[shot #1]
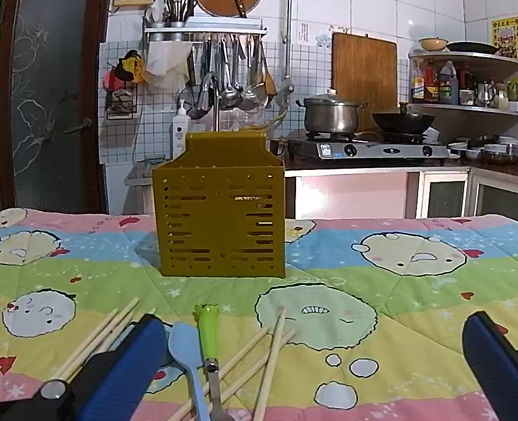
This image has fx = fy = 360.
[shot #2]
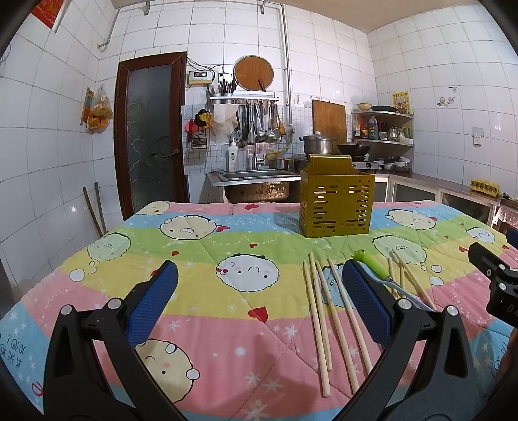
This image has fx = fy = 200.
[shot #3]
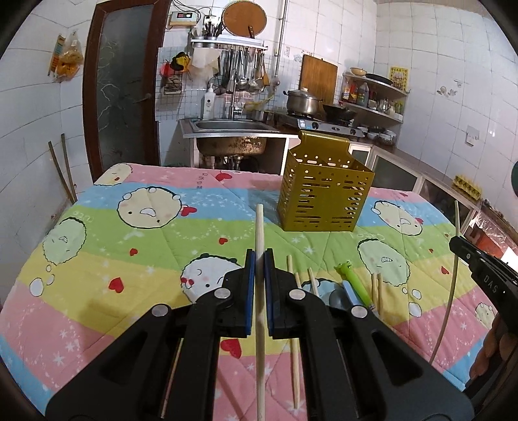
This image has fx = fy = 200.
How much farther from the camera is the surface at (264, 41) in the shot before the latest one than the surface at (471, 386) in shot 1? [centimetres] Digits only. 125.1
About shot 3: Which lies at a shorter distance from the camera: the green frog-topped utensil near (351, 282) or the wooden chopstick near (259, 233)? wooden chopstick
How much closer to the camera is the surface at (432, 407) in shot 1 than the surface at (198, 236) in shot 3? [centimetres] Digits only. 12.2
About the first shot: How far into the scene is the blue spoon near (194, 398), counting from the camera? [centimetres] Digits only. 20.5
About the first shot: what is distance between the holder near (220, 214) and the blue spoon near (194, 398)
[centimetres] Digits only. 23.2
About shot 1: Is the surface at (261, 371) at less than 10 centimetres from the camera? Nope
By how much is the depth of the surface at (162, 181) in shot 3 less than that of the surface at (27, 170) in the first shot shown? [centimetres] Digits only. 113.9
